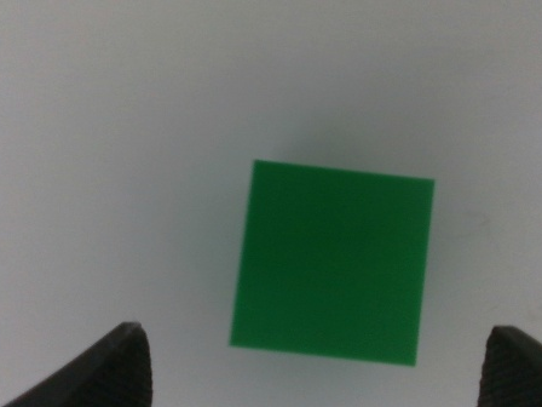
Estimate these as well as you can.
Input: In tool terms, how much left/right and up/down until the tool tip points at the green cube, in cm? Positive means left and up.
Output: (-0.4, +0.1)
Input: Would the hand remain short of the green cube following a 6.2 cm forward move along its axis? True or false?
Output: False
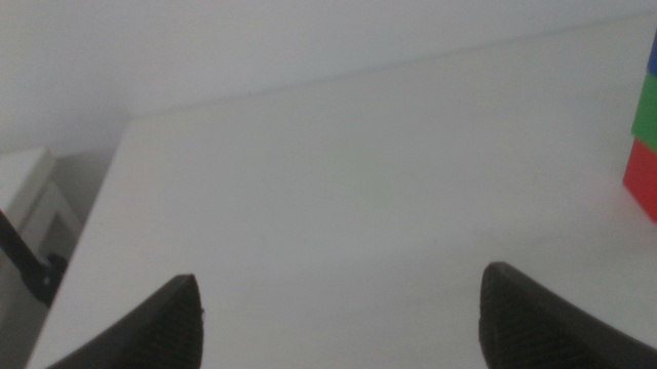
Input: Would the hand remain short of the green cube following a 30 cm forward move along its axis? True or false?
Output: False
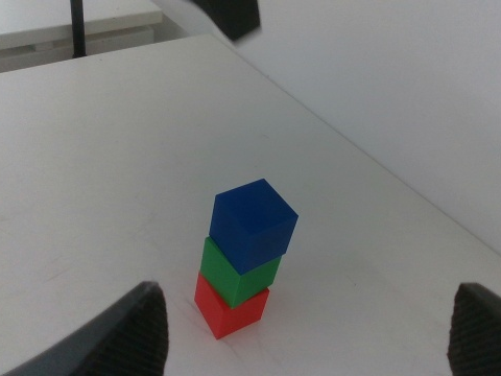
Input: Would the hand remain short of the green cube at pixel (237, 287) following a 15 cm forward move along its axis? True or false?
Output: True
